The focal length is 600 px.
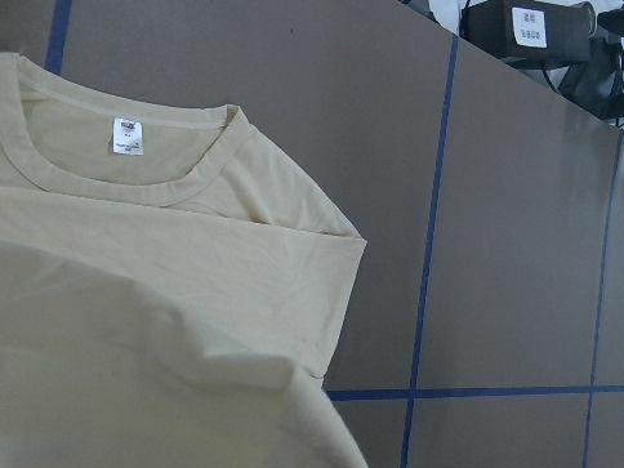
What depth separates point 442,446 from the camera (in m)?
0.666

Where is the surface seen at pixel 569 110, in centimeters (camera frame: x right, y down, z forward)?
(35.7, -17.2, 82.7)

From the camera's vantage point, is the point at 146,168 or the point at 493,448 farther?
the point at 493,448

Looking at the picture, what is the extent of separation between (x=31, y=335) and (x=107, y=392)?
2.41 inches

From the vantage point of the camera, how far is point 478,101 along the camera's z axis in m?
0.701

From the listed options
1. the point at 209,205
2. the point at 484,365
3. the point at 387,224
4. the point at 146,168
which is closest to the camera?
the point at 146,168

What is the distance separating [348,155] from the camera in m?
0.577

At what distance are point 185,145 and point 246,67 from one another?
8.9 centimetres

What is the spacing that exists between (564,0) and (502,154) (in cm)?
43.2

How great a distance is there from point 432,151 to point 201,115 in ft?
0.909

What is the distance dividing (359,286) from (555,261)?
36.3 centimetres

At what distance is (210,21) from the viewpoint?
48.4 centimetres

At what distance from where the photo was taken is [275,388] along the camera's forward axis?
0.216m

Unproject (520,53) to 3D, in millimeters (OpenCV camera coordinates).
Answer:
(284, -246, 816)

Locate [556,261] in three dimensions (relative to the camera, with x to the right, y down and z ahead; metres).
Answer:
(0.335, 0.037, 0.812)

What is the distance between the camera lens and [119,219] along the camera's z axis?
438 millimetres

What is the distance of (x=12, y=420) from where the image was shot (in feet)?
0.940

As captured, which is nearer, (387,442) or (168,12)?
(168,12)

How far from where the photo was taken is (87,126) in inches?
16.75

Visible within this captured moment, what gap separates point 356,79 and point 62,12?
269mm

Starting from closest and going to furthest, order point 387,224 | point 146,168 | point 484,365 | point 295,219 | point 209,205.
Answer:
point 146,168 < point 209,205 < point 295,219 < point 387,224 < point 484,365

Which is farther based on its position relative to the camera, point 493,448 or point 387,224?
point 493,448

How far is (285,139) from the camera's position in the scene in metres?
0.530
